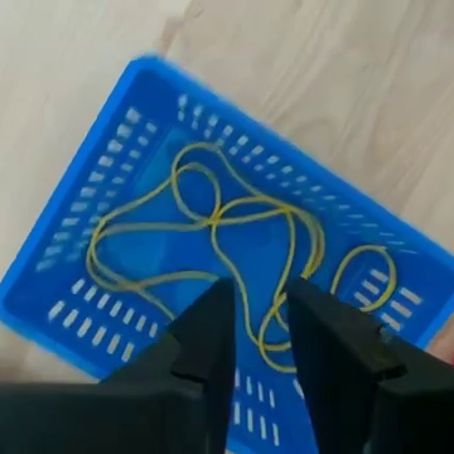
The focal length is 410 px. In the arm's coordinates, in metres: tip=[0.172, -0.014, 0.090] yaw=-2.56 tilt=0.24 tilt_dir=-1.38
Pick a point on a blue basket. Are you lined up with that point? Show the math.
Blue basket: pixel (72, 221)
Where the gripper would land: (224, 245)
Error right in the picture ≈ -0.066 m
Error up in the picture ≈ 0.016 m
Picture right, in the arm's axes = (cos(yaw), sin(yaw)) = (cos(-2.56), sin(-2.56)) = (-0.836, -0.549)
Picture up, in the arm's axes = (-sin(yaw), cos(yaw)) = (0.549, -0.836)
Move = error right · picture right + error up · picture up = -0.066 · (-0.836, -0.549) + 0.016 · (0.549, -0.836) = (0.064, 0.023) m
New position = tip + move = (0.172, -0.014) + (0.064, 0.023) = (0.236, 0.009) m
Distance to move = √(0.064² + 0.023²) = 0.068 m
Lined up (within 0.02 m)? 0.068 ≥ 0.02, so no
